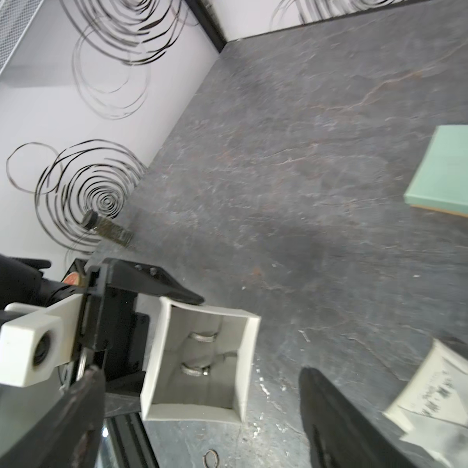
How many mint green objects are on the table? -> One
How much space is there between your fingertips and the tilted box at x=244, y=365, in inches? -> 4.2
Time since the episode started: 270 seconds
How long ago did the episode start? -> 270 seconds
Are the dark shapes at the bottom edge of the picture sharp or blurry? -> Blurry
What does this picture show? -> A robot gripper holds an open white box with small metal rings inside over a grey marbled table, with a pale green object and a paper packet to the right.
